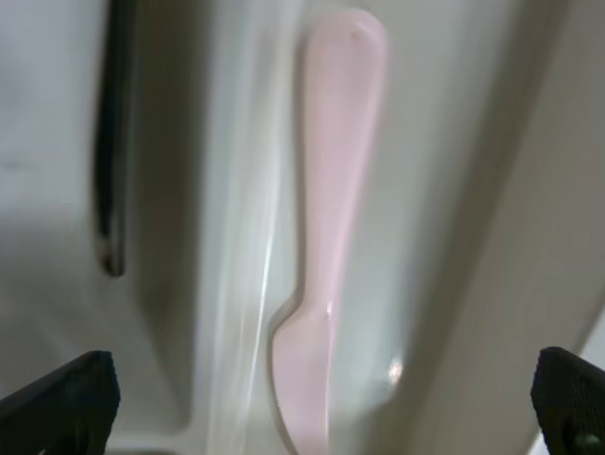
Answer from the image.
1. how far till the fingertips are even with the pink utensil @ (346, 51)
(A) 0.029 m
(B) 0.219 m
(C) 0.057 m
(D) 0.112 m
(C)
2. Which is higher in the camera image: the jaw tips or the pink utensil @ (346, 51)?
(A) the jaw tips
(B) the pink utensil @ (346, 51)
(B)
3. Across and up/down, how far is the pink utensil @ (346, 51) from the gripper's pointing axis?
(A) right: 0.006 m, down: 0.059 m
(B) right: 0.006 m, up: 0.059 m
(B)
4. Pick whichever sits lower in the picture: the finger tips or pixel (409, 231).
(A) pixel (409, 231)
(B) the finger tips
(B)
